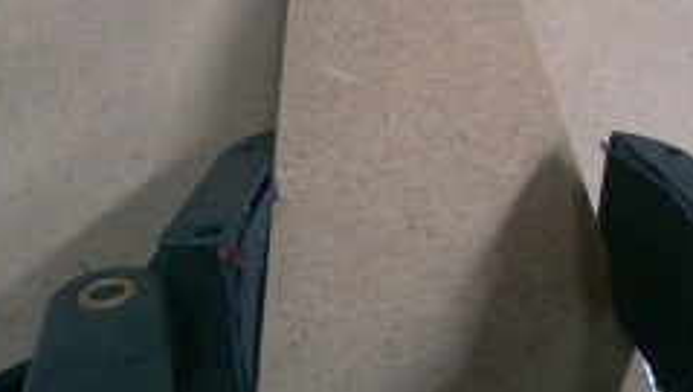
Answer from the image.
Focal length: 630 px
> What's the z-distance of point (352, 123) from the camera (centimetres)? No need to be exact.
10 cm
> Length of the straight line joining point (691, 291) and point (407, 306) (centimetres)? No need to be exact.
4 cm
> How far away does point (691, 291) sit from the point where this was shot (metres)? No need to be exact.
0.07 m
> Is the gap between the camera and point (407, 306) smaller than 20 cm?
Yes
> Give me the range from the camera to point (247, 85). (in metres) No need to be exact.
0.12 m
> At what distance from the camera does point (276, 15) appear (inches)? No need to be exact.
5 in
